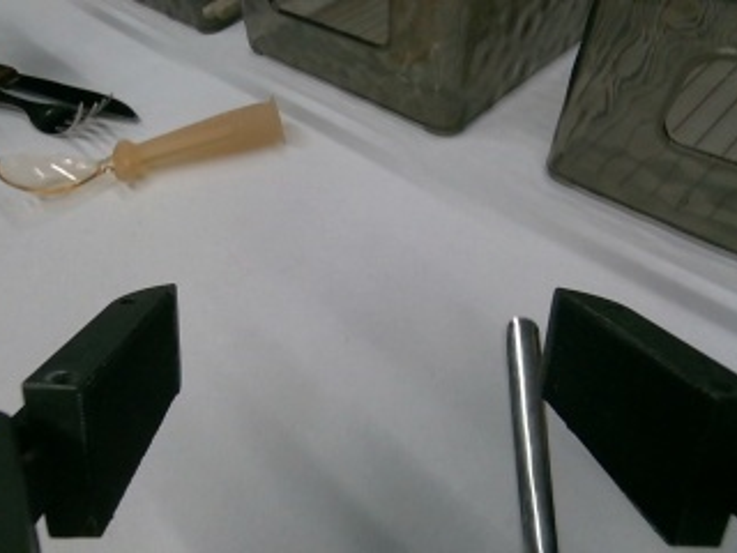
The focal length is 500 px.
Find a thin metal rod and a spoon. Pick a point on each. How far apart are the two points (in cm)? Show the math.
Thin metal rod: pixel (523, 328), depth ~ 15.9 cm
Spoon: pixel (245, 130), depth ~ 22.6 cm
Offset in the image plane ~ 12.8 cm
Depth offset = 22.6 - 15.9 = 6.7 cm
Straight-line distance = sqrt(offset in the image plane**2 + depth offset**2) = sqrt(12.8**2 + 6.7**2) = 14.4 cm
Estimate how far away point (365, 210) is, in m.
0.201
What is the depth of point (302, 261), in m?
0.188
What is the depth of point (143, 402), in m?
0.079
